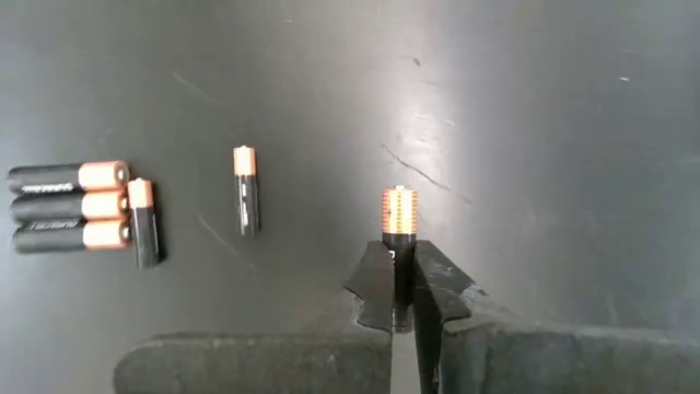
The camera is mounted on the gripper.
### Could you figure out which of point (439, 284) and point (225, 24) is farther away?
point (225, 24)

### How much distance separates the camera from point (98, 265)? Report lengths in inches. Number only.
7.0

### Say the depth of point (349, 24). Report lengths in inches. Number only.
7.4

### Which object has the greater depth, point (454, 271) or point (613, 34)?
point (613, 34)

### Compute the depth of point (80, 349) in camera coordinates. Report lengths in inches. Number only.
6.9

